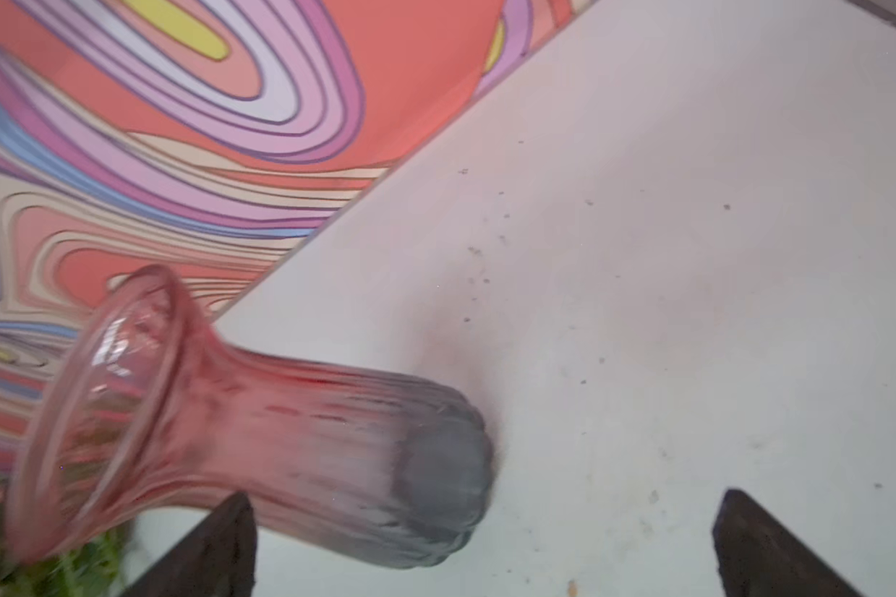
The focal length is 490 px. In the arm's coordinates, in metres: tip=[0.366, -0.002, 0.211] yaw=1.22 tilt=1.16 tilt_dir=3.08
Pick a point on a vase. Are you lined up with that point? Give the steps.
Vase: at (170, 418)
Spot straight below the gripper: (697, 564)
Gap right in the image ~ -0.114 m
Gap up in the image ~ 0.035 m
Image right, in the arm's axes = (cos(yaw), sin(yaw)) = (cos(1.22), sin(1.22)) = (0.344, 0.939)
Image up, in the arm's axes = (-sin(yaw), cos(yaw)) = (-0.939, 0.344)
Move = gap right * image right + gap up * image up = -0.114 * (0.344, 0.939) + 0.035 * (-0.939, 0.344) = (-0.072, -0.095) m
New position = tip + move = (0.366, -0.002) + (-0.072, -0.095) = (0.294, -0.097) m
Distance to move = sqrt((-0.072)**2 + (-0.095)**2) = 0.119 m
Lined up (within 0.02 m)? 0.119 >= 0.02, so no
